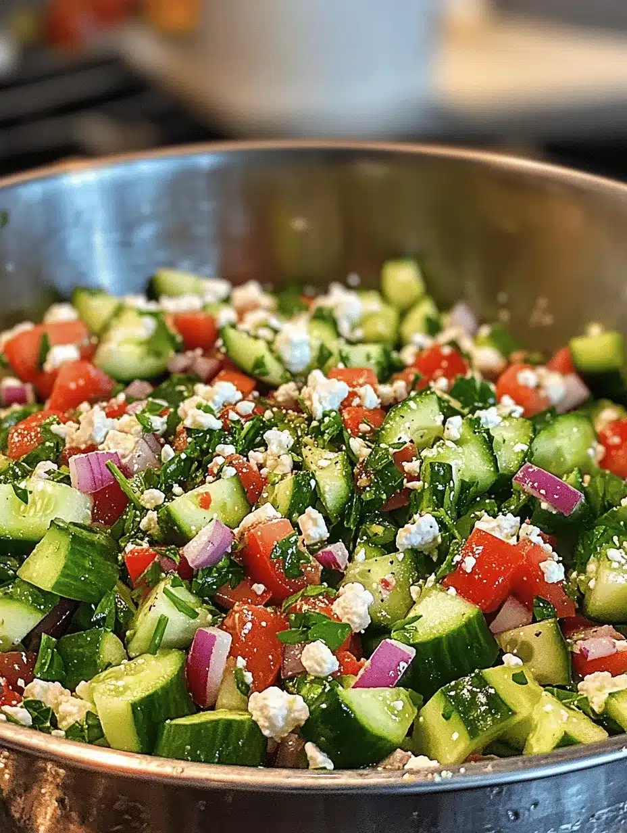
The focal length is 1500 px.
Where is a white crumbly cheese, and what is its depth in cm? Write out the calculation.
Location: (58, 701)
Edges: (29, 684), (84, 717)
Apparent size = √((84 - 29)² + (717 - 684)²) = 64 px
Real size ≈ 1.4 cm
Distance from the camera = focal length · real size / apparent size = 1500 · 1.4 / 64 = 32.8 cm
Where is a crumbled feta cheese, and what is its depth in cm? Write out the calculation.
Location: (278, 711)
Edges: (248, 704), (307, 718)
Apparent size = √((307 - 248)² + (718 - 704)²) = 61 px
Real size ≈ 1.3 cm
Distance from the camera = focal length · real size / apparent size = 1500 · 1.3 / 61 = 32.0 cm
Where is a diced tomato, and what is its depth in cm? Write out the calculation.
Location: (257, 641)
Edges: (246, 604), (269, 685)
Apparent size = √((269 - 246)² + (685 - 604)²) = 84 px
Real size ≈ 1.9 cm
Distance from the camera = focal length · real size / apparent size = 1500 · 1.9 / 84 = 33.9 cm
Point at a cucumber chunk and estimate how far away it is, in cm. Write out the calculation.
Location: (445, 641)
Edges: (425, 697), (461, 596)
Apparent size = √((461 - 425)² + (697 - 596)²) = 107 px
Real size ≈ 2.4 cm
Distance from the camera = focal length · real size / apparent size = 1500 · 2.4 / 107 = 33.6 cm
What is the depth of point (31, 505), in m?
0.37
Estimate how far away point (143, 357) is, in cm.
45.4
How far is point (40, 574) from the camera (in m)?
0.36
